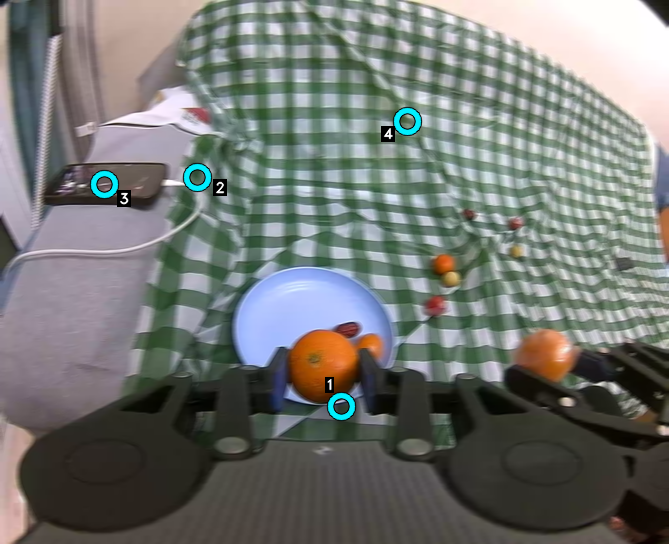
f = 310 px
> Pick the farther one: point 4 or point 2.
point 4
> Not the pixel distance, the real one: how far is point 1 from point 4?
58.8 cm
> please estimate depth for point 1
32.9 cm
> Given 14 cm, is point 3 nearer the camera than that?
no
